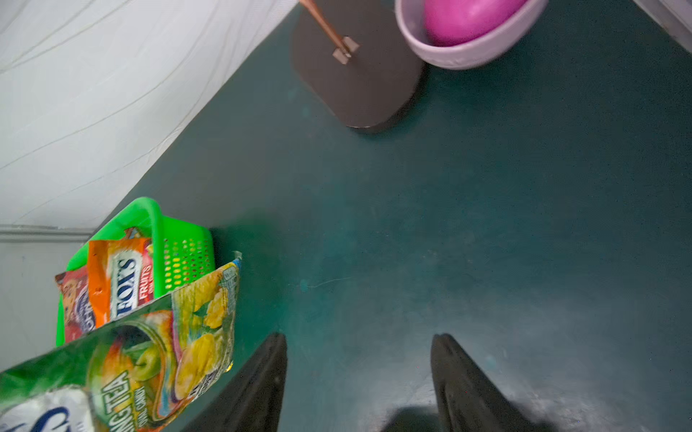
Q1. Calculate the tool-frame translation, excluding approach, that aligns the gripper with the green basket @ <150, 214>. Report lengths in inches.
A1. left 10.7 and down 2.3

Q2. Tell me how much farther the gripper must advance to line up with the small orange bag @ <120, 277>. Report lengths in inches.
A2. 8.2

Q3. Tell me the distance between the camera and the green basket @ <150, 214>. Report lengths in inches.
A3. 12.8

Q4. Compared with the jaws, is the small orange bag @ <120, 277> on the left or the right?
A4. left

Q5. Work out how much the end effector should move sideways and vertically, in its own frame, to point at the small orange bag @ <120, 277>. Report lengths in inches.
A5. left 13.1 and down 5.7

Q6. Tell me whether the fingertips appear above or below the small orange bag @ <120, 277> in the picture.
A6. below

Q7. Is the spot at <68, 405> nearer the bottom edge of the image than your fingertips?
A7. yes

